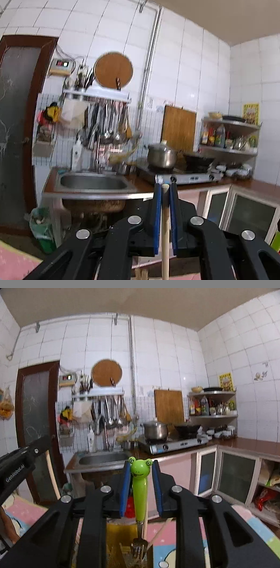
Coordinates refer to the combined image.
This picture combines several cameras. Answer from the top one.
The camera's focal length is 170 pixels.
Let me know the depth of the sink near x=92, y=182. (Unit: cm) about 107.8 cm
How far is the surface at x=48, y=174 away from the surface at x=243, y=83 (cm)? about 254.8 cm
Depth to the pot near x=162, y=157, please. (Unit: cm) about 124.2 cm
